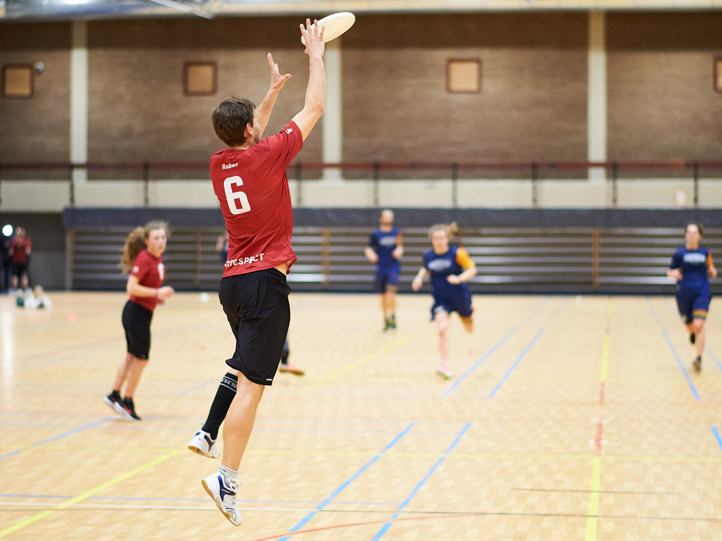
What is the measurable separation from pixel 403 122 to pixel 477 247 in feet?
14.7

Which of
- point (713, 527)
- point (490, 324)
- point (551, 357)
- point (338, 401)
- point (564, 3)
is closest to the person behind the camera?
point (713, 527)

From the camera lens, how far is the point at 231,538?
565 centimetres

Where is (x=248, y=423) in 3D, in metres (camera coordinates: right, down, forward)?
(-0.56, 0.76, 4.87)

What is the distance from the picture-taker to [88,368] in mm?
13416

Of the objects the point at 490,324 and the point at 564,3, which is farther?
the point at 564,3

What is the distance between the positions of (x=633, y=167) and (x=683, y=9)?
186 inches

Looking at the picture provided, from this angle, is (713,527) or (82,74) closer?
(713,527)

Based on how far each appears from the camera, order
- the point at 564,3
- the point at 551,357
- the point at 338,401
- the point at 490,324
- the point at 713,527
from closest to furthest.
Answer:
the point at 713,527 < the point at 338,401 < the point at 551,357 < the point at 490,324 < the point at 564,3

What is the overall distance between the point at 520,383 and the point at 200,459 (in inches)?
213

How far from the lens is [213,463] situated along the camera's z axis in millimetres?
7742

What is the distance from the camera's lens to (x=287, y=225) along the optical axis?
198 inches

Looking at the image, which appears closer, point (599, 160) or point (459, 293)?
point (459, 293)

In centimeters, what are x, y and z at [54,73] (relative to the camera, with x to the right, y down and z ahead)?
(-987, -635, 3141)

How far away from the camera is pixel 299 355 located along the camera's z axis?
15.0 m

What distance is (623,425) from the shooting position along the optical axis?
30.5ft

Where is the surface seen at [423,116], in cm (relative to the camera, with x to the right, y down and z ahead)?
(192, -477, 3006)

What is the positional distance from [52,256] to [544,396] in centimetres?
2399

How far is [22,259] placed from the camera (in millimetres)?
26386

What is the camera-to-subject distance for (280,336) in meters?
4.89

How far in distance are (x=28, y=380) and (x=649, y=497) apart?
840 cm

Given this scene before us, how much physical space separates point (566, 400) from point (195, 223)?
20516 millimetres

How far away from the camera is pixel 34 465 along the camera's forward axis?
7582 millimetres
